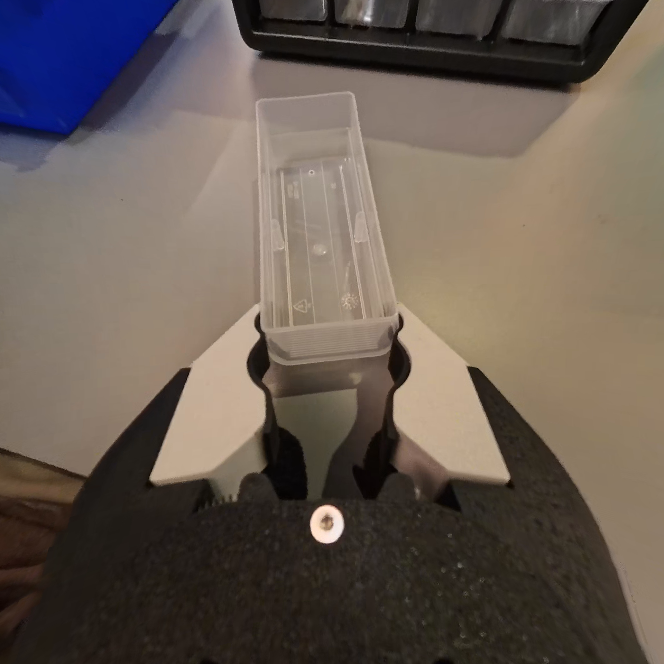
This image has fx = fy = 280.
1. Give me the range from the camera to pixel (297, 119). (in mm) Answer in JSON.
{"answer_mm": 174}
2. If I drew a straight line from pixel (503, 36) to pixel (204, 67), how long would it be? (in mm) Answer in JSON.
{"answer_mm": 233}
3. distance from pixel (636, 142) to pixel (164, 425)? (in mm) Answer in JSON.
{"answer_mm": 311}
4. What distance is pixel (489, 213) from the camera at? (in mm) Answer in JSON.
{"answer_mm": 174}
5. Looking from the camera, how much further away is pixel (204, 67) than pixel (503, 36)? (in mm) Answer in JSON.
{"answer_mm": 43}
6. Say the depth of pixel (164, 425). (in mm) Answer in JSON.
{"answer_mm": 72}
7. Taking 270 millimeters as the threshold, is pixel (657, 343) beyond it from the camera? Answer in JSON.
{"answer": false}
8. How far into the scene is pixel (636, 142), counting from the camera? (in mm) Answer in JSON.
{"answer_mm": 186}
